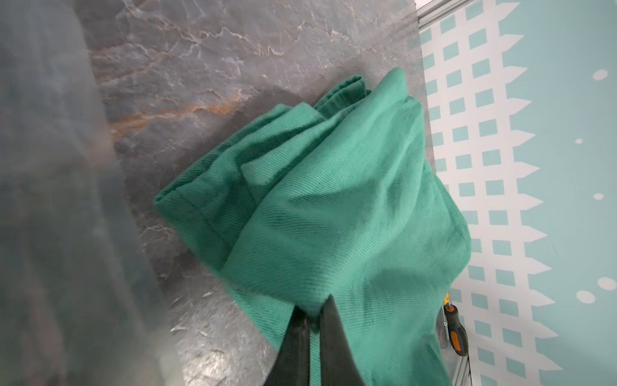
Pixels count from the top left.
camera range to point (93, 353):
3.3 inches
point (178, 194) or point (290, 359) farther away:
point (178, 194)
point (110, 311) z distance from camera:
3.5 inches
point (317, 325) z-depth:
3.2 inches
point (451, 46) → point (502, 232) length:
16.2 inches
depth of point (502, 232):
18.3 inches
distance camera to point (451, 46):
20.0 inches
true distance point (290, 359) to point (110, 311):
3.2 inches
